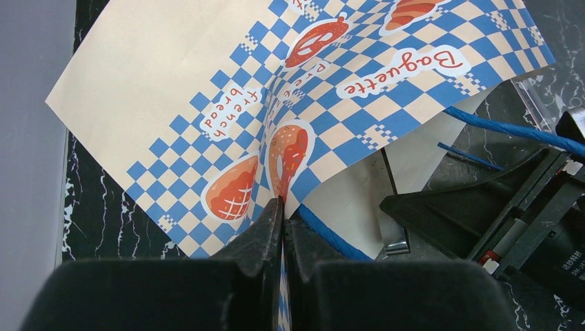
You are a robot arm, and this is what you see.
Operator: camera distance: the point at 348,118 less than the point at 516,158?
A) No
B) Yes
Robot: B
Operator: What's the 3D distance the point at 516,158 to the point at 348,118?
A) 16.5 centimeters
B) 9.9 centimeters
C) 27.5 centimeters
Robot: C
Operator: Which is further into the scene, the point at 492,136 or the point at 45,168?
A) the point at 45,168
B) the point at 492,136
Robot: A
